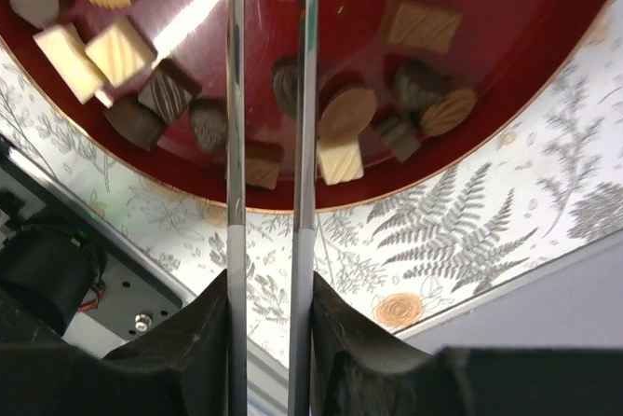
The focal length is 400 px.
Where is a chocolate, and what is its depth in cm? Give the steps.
Pixel: (136, 121)
Edge pixels: (114, 104), (157, 140)
Size in the image = √((157 − 114)² + (140 − 104)²) = 56 px
Physical size ≈ 2.9 cm
Depth = focal length × physical size / size in the image = 400 × 2.9 / 56 = 20.7 cm
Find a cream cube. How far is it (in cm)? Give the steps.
Pixel: (119, 51)
Edge pixels: (100, 68), (140, 36)
Size in the image = √((140 − 100)² + (68 − 36)²) = 51 px
Physical size ≈ 2.7 cm
Depth = focal length × physical size / size in the image = 400 × 2.7 / 51 = 21.2 cm
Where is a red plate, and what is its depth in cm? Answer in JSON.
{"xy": [517, 36], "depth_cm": 21.4}
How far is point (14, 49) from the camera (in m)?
0.198
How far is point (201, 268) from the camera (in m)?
0.315
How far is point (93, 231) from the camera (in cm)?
29.1
